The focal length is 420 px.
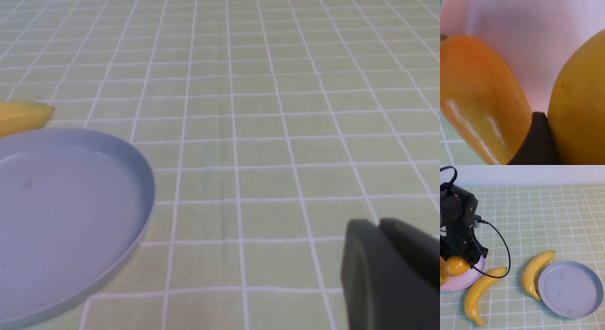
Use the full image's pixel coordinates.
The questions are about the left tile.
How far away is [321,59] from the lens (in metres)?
0.50

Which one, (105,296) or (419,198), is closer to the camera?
(105,296)

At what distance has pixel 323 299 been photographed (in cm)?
25.6

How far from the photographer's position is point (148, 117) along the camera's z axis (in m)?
0.41

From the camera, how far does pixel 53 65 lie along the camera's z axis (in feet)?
1.68

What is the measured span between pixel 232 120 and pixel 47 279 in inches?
8.64

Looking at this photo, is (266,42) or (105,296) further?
(266,42)

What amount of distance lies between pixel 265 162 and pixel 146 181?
0.10m

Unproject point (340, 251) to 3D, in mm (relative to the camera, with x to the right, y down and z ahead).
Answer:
(82, 52, 283)

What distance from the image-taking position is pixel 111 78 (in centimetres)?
48.1

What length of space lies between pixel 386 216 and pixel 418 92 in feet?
0.63

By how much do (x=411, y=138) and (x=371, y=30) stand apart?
244 millimetres

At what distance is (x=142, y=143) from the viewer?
38.4 cm

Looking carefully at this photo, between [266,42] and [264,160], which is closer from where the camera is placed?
[264,160]

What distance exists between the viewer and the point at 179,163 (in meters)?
0.36

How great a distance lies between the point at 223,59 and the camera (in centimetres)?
51.1

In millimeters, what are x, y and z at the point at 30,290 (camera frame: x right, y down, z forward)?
(-119, 74, 267)

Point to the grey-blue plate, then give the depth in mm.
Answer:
[62, 206], 323 mm
